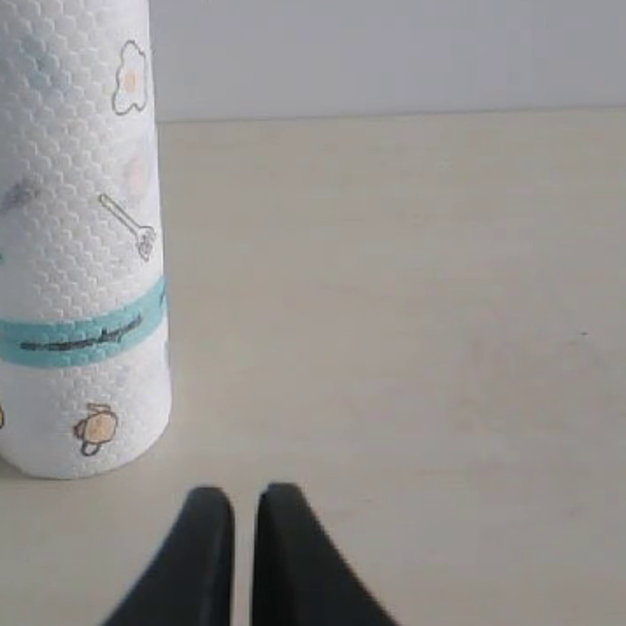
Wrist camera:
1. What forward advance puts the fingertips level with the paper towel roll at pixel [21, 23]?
177 millimetres
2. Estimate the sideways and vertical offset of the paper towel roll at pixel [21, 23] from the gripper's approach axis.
left: 67 millimetres; up: 63 millimetres
